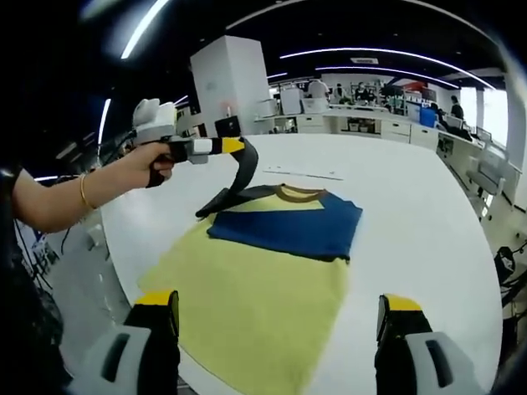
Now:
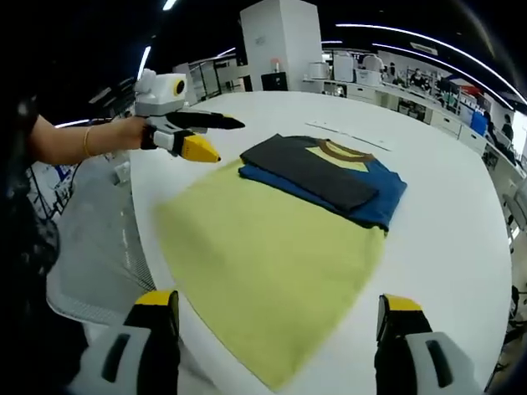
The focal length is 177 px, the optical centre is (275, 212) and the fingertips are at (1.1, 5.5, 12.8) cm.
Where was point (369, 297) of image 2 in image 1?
[346, 320]
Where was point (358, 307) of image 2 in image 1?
[336, 331]
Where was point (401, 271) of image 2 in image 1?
[371, 290]
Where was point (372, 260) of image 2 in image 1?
[341, 289]
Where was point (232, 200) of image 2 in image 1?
[206, 261]
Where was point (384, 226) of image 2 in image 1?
[344, 256]
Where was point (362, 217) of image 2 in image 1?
[324, 253]
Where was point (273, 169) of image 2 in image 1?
[237, 225]
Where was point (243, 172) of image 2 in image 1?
[211, 233]
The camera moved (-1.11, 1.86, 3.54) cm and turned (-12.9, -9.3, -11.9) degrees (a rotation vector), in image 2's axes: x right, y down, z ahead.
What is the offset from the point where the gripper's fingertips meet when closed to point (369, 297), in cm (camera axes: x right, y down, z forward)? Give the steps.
Same point in image 1: (346, 320)
Lens distortion: too large to triangulate
Estimated depth ≈ 16.3 cm
Right of the camera ≈ 10.6 cm
Down from the camera ≈ 9.6 cm
From the fingertips = (right, down, depth) − fingertips = (10.6, 9.6, 16.3) − (1.1, 5.5, 12.8) = (9.5, 4.1, 3.5) cm
Would the fingertips close on that exact spot? no
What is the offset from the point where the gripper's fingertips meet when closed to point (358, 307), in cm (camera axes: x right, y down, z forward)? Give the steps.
Same point in image 1: (336, 331)
Lens distortion: too large to triangulate
Estimated depth ≈ 15.8 cm
Right of the camera ≈ 9.1 cm
Down from the camera ≈ 10.4 cm
From the fingertips = (right, down, depth) − fingertips = (9.1, 10.4, 15.8) − (1.1, 5.5, 12.8) = (8.0, 4.9, 3.0) cm
Would the fingertips close on that exact spot? no
